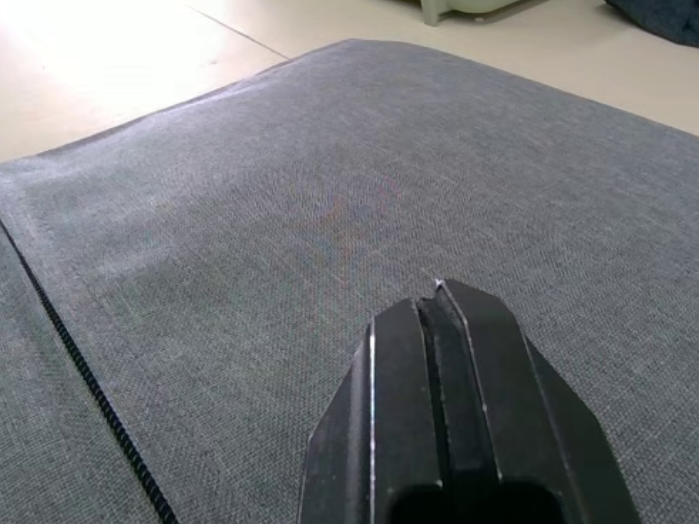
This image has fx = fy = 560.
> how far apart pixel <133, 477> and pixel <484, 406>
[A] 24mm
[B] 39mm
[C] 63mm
C
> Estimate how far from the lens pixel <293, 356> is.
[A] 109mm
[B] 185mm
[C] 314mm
A
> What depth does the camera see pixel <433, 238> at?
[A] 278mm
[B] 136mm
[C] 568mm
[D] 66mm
B
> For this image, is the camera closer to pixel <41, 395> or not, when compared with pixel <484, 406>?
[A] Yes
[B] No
B
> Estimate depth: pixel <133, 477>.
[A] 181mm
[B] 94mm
B
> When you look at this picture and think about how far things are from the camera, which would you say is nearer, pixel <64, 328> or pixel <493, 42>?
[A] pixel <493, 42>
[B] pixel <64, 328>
B
